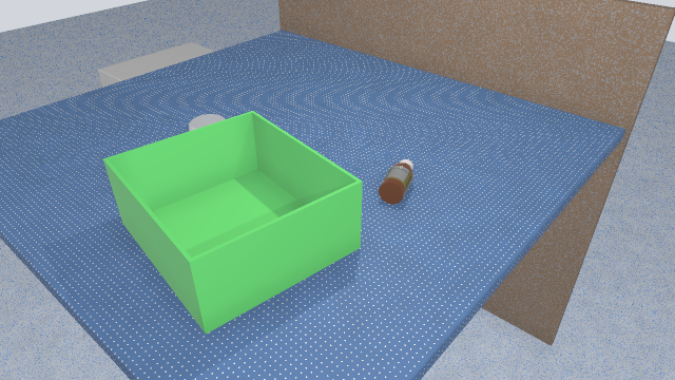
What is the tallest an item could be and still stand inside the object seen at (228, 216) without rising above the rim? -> Approx. 13 centimeters.
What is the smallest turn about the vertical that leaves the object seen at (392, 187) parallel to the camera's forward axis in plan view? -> Approx. 22°.
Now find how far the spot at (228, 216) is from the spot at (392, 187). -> Approx. 30 centimeters.
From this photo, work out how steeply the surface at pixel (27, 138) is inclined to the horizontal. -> Approx. 0°.
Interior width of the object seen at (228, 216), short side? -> Approx. 27 centimeters.
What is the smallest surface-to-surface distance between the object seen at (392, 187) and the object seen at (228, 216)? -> Approx. 11 centimeters.
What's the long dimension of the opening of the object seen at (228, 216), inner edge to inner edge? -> Approx. 31 centimeters.
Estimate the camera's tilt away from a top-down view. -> Approx. 55°.
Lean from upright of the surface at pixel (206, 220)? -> Approx. 90°.
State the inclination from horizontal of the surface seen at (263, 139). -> Approx. 90°.
